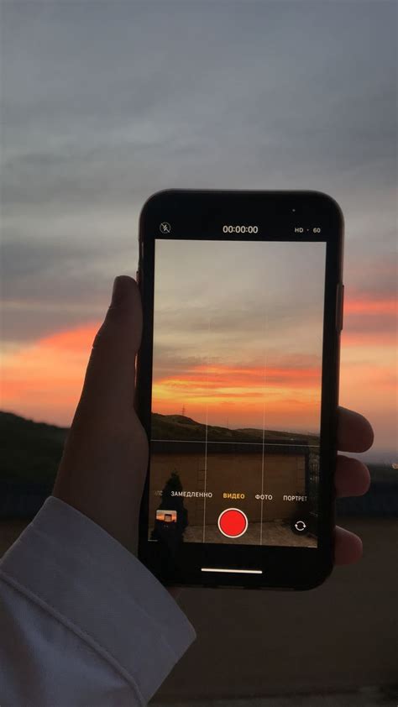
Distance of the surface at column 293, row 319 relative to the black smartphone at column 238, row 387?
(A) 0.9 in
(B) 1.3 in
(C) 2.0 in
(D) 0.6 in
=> B
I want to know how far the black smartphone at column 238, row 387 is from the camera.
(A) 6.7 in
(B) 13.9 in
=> B
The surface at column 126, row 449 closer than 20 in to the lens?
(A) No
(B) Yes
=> B
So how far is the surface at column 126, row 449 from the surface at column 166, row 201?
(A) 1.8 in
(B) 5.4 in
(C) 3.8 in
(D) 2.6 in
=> C
